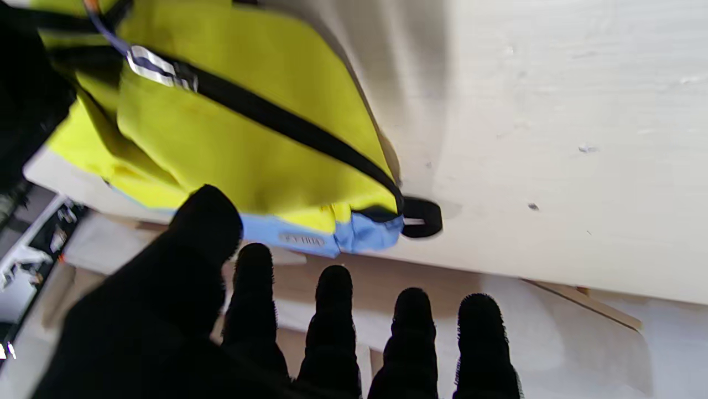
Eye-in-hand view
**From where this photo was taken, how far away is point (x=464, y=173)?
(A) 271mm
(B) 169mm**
(A) 271mm

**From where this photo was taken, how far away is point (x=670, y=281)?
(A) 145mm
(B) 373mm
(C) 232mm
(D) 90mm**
(B) 373mm

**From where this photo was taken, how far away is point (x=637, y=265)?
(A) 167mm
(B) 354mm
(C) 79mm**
(B) 354mm

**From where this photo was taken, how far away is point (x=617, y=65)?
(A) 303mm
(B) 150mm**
(B) 150mm

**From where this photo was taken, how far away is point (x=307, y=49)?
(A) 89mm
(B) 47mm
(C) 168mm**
(C) 168mm

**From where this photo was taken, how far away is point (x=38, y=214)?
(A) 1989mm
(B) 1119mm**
(B) 1119mm

